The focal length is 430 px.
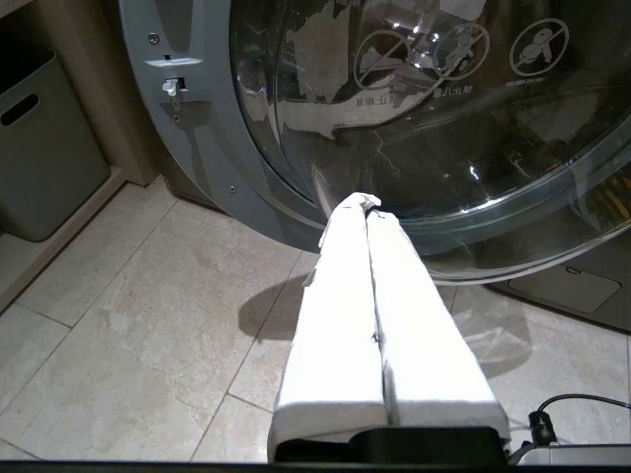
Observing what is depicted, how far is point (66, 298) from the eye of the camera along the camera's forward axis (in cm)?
91.0

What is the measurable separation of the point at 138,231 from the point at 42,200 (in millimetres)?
204

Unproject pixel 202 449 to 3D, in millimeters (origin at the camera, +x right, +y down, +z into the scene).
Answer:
(-190, 360, 719)

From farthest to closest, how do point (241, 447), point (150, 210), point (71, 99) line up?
point (150, 210)
point (71, 99)
point (241, 447)

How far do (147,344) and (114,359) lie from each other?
6.5 cm

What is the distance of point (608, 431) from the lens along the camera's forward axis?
0.72 meters

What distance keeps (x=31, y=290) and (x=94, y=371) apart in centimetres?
26.3

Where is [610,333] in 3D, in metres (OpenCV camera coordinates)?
(0.594, 0.195, 0.836)

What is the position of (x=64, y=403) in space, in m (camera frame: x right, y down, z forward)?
(-0.451, 0.301, 0.771)

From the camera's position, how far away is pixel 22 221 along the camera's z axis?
2.876ft

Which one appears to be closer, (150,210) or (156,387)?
(156,387)

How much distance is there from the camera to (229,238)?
1005 millimetres

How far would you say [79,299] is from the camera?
0.91 metres

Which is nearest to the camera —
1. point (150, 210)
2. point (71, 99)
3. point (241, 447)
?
point (241, 447)

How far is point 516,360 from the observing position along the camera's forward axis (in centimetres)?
80.7

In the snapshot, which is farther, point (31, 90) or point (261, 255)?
point (261, 255)

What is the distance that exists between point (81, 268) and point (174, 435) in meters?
0.45

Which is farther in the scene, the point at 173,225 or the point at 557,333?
the point at 173,225

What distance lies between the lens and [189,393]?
0.78 meters

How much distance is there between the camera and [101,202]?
1.05 meters

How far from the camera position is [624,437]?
71.8 centimetres

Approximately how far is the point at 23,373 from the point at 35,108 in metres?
0.50

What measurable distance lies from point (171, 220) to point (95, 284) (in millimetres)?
222
